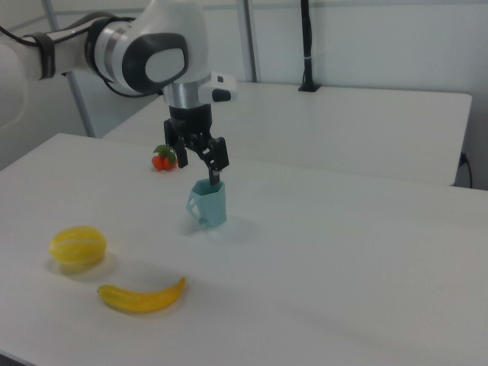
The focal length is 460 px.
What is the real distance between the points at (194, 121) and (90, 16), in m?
0.23
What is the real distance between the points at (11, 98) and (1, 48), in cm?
6.1
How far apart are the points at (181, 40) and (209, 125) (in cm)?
17.7
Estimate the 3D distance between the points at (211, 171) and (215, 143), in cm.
6.7
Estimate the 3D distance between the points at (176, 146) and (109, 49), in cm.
26.0
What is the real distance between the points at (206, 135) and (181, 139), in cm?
5.9
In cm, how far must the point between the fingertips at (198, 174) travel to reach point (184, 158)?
4.7
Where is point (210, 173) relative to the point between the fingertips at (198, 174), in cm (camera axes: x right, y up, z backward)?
2.8, 0.0, 5.2
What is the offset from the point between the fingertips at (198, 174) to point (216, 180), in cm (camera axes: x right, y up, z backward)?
3.9, -1.2, 4.2
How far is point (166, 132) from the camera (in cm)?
90.2
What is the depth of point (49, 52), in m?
0.68
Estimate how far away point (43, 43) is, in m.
0.67
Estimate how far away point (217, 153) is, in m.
0.83
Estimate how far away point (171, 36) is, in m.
0.69
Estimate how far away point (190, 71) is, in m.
0.75
